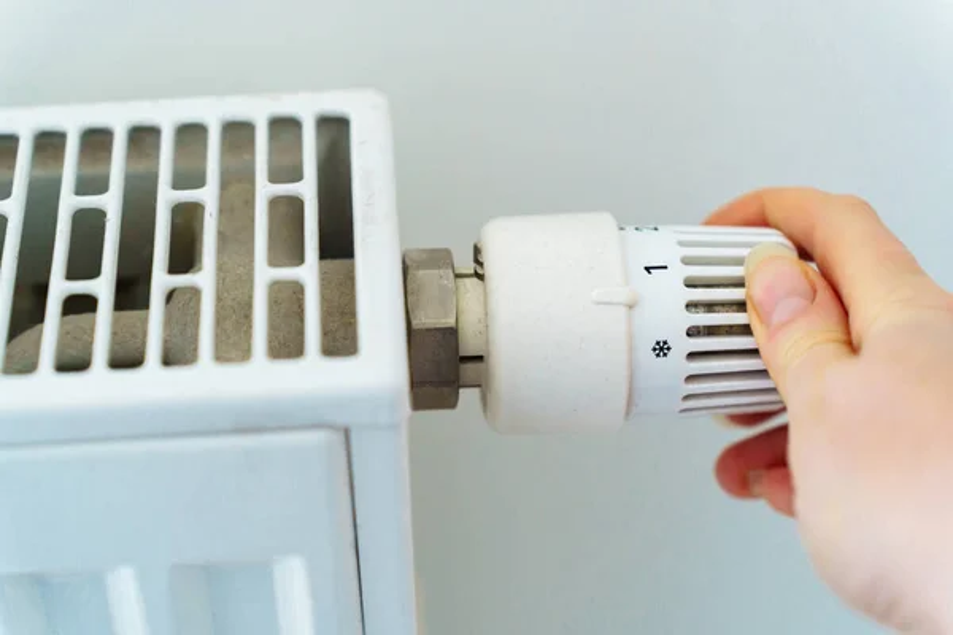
To grasp the thermostatic radiator valve at <588, 324>, what opening width is needed (centimeters)? No need to be exact. 5 centimetres
What distance is the hexagonal nut at <432, 329> from the camera at (centimeters)? No need to be exact. 34 centimetres
real length of the hexagonal nut at <432, 329> (centimeters)? No need to be exact. 4 centimetres
